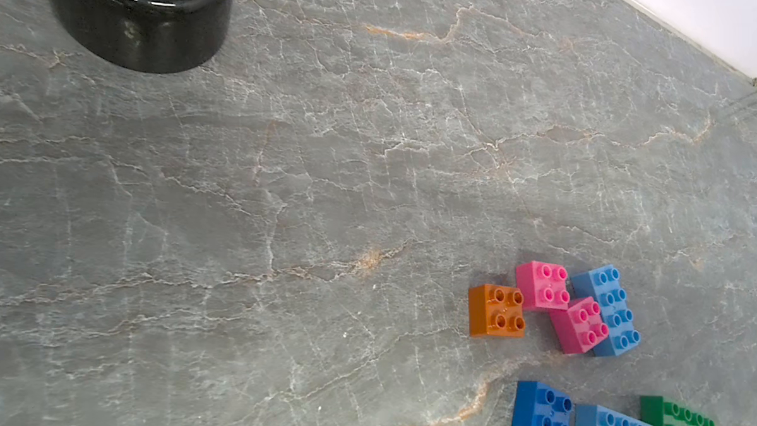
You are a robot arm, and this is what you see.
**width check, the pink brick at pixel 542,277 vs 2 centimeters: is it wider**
yes

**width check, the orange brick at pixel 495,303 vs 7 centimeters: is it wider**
no

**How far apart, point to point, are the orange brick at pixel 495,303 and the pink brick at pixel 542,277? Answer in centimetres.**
Roughly 4.8 centimeters in a straight line.

